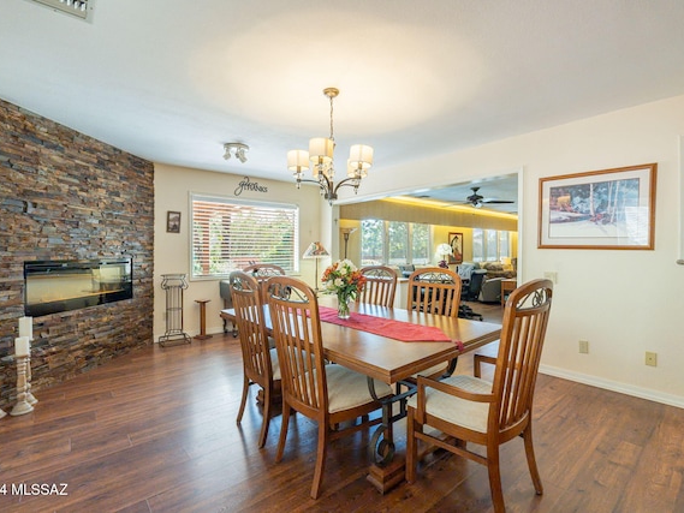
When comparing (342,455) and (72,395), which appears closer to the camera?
(342,455)

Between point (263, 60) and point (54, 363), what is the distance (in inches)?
131

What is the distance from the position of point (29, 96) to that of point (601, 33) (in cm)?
399

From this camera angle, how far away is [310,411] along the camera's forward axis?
1.83m

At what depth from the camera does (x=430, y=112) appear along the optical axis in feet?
9.71

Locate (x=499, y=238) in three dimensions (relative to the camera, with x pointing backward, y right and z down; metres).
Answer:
(-11.10, 5.14, -0.59)

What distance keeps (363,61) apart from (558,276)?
2734 millimetres

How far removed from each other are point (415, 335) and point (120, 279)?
12.4ft

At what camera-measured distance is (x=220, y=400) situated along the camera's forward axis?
9.42ft

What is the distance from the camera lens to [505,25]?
181 centimetres

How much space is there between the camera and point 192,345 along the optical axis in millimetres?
4560

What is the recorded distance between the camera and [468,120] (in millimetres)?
3139

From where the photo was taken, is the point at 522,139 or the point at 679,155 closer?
the point at 679,155

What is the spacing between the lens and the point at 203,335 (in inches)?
193

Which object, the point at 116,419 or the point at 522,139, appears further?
the point at 522,139

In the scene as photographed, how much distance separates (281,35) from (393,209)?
230 inches

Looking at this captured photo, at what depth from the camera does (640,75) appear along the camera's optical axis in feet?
7.60

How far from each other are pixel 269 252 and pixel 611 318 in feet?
15.1

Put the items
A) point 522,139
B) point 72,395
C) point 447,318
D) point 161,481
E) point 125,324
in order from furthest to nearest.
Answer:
1. point 125,324
2. point 522,139
3. point 72,395
4. point 447,318
5. point 161,481

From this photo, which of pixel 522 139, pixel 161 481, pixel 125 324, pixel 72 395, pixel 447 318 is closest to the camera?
pixel 161 481

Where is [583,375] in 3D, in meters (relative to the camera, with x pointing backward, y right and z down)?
(-3.18, 2.27, 1.12)

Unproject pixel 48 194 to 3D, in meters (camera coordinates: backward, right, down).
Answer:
(-3.21, -2.70, -0.58)

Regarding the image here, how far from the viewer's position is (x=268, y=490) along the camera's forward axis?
1791 mm
